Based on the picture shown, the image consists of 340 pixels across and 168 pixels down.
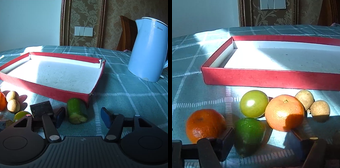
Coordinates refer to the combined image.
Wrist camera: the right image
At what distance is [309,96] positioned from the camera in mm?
191

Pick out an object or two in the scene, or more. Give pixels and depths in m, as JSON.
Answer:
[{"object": "yellow-green round fruit", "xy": [254, 104], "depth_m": 0.182}, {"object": "green fruit", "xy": [248, 135], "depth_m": 0.143}, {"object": "red tray", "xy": [288, 80], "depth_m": 0.236}]

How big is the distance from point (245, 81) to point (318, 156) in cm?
18.8

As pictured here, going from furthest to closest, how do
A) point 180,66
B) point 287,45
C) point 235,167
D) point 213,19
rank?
1. point 213,19
2. point 287,45
3. point 180,66
4. point 235,167

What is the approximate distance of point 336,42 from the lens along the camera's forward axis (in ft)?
1.200

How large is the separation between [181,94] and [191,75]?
0.212 feet

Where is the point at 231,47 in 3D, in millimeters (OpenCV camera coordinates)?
(-64, -94, 397)

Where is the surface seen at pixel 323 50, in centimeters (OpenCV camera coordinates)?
(17.6, -9.0, 37.8)

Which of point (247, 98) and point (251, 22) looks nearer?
point (247, 98)

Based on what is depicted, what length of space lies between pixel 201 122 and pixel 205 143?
61mm

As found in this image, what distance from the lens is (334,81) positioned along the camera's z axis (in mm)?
222

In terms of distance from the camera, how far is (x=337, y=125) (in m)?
0.175

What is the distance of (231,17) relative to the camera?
854mm

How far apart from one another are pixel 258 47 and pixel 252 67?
108 mm

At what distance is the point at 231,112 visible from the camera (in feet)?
0.681

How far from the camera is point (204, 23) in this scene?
0.820 m

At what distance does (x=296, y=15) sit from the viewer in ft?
3.162

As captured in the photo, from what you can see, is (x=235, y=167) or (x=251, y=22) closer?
(x=235, y=167)
